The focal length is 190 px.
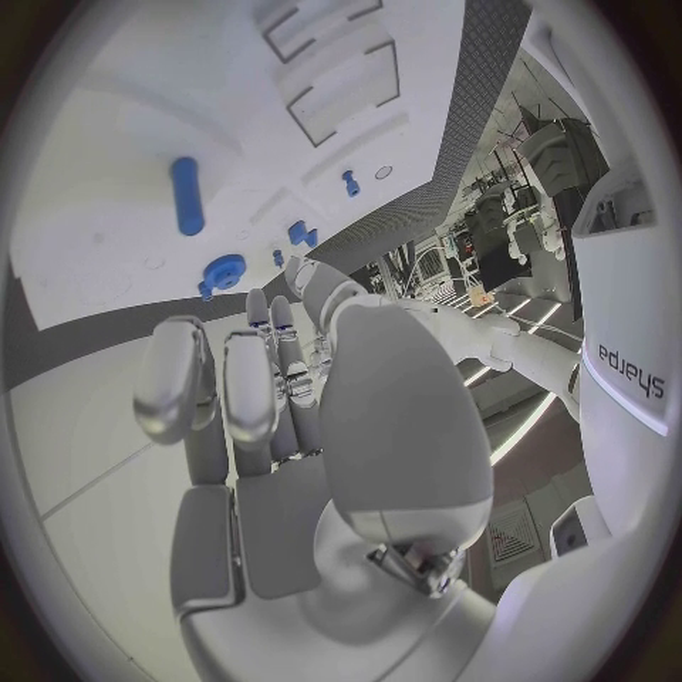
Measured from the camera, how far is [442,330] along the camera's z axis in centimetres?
35.7

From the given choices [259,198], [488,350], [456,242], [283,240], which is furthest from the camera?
[456,242]

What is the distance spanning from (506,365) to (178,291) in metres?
0.683

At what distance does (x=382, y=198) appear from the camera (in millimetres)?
250

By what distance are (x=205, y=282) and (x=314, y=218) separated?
0.162m

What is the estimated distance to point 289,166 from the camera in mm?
136

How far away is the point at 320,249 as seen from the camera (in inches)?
14.08

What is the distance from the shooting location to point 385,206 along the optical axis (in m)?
0.289

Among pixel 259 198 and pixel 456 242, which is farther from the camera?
pixel 456 242

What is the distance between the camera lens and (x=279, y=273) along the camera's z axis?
364 millimetres

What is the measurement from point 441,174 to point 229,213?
0.305 metres

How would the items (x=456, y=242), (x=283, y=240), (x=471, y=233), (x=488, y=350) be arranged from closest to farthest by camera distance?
(x=283, y=240), (x=488, y=350), (x=471, y=233), (x=456, y=242)

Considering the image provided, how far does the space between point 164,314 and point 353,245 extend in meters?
0.396

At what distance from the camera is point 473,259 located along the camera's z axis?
2.381 metres

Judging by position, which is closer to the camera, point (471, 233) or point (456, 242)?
point (471, 233)

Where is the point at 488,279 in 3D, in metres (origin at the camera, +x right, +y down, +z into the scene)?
(2.107, -0.677, 2.085)

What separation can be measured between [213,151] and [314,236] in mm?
178

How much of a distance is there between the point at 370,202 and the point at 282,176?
0.152m

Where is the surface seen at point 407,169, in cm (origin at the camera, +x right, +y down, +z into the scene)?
(9.2, -17.4, 19.7)

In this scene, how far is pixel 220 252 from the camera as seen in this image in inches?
7.87

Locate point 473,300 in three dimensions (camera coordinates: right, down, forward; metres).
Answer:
(2.247, -0.519, 2.593)

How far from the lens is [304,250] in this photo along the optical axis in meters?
0.322

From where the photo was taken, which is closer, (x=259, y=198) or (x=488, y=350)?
(x=259, y=198)
